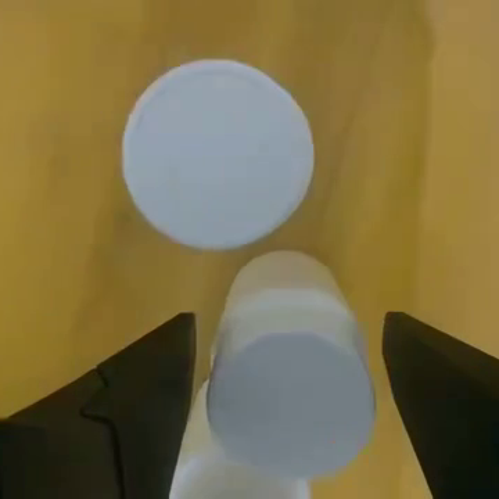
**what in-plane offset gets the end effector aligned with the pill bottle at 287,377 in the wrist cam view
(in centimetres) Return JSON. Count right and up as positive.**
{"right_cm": -0.3, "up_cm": -0.1}

